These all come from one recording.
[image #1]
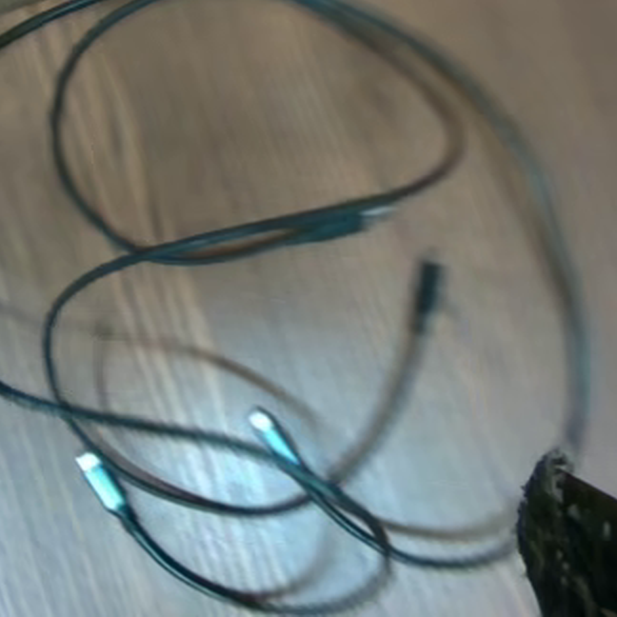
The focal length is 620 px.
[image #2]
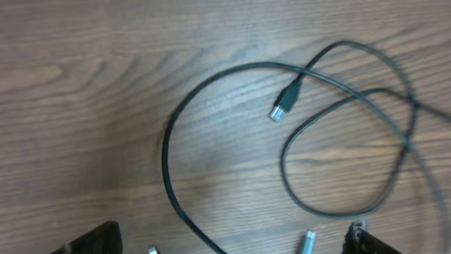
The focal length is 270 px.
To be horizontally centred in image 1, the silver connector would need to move right.
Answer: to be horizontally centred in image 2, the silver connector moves left.
